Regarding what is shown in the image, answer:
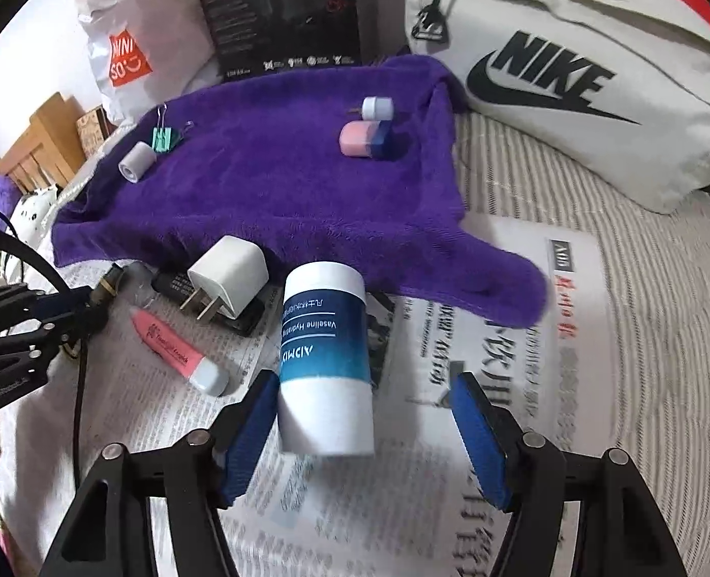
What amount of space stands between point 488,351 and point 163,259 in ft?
0.635

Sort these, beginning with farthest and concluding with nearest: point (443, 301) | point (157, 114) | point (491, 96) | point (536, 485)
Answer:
point (157, 114) → point (491, 96) → point (443, 301) → point (536, 485)

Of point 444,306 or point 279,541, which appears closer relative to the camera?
point 279,541

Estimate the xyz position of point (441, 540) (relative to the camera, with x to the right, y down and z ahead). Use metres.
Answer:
(0.033, 0.099, 0.090)

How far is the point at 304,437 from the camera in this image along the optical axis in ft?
0.318

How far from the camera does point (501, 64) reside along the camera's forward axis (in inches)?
7.09

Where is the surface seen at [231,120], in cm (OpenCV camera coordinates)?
(-13.0, -17.6, 27.5)

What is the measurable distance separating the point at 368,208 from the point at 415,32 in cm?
18.4

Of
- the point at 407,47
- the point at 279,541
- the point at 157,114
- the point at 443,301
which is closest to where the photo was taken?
the point at 279,541

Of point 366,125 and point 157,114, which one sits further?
point 157,114

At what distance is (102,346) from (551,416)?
10.38 inches

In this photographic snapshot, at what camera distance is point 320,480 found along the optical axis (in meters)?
0.111

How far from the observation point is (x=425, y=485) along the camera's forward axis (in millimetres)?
106

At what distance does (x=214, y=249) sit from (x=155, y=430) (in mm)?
100

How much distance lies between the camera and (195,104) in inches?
10.93

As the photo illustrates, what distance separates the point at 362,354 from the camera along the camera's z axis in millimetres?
113

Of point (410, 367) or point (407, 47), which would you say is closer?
point (410, 367)

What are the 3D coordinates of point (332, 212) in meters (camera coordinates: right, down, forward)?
(-0.014, -0.045, 0.182)

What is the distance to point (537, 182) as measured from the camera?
0.191 metres

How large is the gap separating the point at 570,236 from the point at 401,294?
0.110 m

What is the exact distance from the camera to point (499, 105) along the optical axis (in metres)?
0.210

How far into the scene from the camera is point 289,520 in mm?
101

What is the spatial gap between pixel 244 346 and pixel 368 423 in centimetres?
7.8
